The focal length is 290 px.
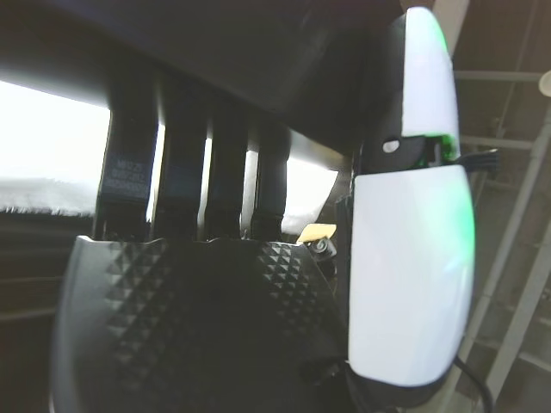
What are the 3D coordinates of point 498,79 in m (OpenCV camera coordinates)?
(1.447, -1.002, 1.884)

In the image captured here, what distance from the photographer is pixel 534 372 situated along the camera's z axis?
180.4cm

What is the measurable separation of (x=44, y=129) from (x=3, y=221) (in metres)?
0.118

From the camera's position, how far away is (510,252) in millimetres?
1737

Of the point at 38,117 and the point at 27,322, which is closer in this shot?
the point at 38,117

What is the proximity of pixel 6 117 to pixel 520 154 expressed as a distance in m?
2.403

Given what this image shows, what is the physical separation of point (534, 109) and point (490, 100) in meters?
0.273

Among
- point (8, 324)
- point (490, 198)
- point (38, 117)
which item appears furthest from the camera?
point (490, 198)

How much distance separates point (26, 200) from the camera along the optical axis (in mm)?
306

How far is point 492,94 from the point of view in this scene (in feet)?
6.382

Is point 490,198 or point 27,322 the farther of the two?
point 490,198

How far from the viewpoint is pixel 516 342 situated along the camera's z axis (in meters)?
1.809

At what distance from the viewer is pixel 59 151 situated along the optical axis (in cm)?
29.8

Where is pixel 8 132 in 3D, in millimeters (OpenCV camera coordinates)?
(-258, -88, 256)

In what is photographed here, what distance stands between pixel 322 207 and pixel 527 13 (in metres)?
2.518

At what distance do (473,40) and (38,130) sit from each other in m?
2.713

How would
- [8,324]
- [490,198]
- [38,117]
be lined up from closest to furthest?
[38,117]
[8,324]
[490,198]

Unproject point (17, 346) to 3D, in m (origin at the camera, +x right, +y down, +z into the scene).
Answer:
(-0.415, 0.186, 0.428)

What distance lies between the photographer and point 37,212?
321mm

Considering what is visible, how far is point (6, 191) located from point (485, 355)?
8.106 ft

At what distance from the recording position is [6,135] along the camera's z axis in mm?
257

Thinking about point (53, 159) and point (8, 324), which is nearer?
point (53, 159)

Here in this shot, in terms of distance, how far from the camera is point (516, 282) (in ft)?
5.938
